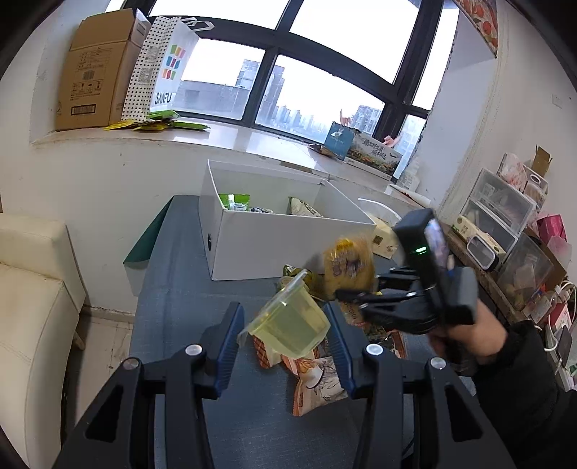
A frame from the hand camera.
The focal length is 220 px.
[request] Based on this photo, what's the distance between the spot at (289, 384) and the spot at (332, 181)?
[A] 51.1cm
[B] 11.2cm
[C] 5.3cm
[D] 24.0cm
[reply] A
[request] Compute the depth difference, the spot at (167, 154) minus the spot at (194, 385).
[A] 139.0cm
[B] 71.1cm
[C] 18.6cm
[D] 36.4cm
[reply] D
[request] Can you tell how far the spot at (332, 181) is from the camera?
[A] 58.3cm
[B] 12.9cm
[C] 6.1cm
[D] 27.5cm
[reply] A
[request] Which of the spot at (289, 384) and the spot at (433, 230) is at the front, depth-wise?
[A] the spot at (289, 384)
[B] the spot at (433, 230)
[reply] B
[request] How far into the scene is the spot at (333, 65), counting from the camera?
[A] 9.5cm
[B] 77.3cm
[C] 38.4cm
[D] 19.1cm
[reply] B
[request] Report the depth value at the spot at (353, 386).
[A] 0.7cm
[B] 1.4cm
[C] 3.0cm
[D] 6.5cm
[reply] D
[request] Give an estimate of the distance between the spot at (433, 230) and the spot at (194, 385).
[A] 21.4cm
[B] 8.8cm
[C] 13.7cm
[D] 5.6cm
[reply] A
